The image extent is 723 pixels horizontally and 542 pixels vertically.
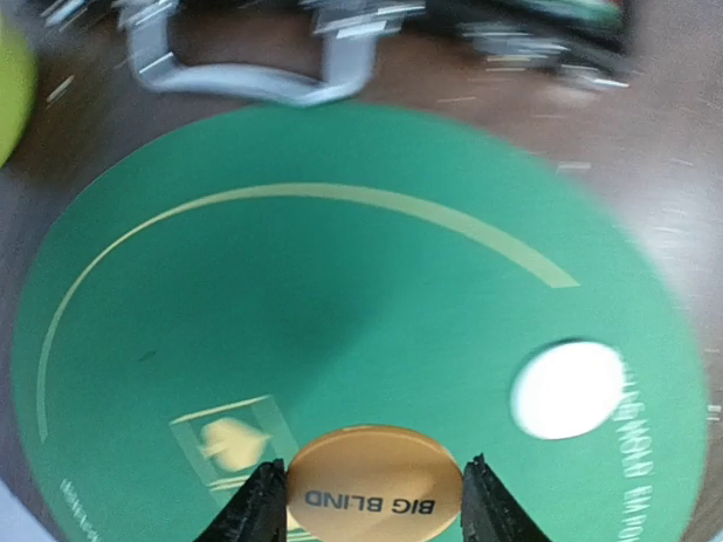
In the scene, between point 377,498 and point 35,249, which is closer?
point 377,498

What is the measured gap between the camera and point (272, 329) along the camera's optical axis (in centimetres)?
16.7

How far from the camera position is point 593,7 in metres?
0.099

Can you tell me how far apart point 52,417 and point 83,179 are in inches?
6.37

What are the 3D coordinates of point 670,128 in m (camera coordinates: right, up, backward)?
(0.141, 0.067, -0.134)

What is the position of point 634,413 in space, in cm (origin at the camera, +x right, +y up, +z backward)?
(13.4, -7.0, -15.3)

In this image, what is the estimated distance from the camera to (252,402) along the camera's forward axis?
6.83 inches

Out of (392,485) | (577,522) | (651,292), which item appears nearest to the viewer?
(392,485)

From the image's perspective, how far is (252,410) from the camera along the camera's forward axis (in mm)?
174

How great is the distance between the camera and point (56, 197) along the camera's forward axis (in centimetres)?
17.5

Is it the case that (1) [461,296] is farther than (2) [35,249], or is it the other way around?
(2) [35,249]

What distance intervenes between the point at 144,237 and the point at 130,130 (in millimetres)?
54

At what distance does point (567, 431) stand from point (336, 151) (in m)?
0.163

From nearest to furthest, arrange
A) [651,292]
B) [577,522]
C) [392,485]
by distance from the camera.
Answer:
[392,485] → [651,292] → [577,522]

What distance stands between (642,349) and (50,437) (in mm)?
365

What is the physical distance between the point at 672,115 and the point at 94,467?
387 mm

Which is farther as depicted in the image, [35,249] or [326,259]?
[35,249]

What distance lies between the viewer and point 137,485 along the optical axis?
195 millimetres

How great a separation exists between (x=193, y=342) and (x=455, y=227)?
0.422 feet

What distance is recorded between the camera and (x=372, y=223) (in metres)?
0.155

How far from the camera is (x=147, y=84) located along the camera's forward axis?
0.160 metres

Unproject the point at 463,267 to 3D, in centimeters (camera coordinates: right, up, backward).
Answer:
(4.1, 0.1, -15.3)

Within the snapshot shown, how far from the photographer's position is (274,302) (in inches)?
6.49
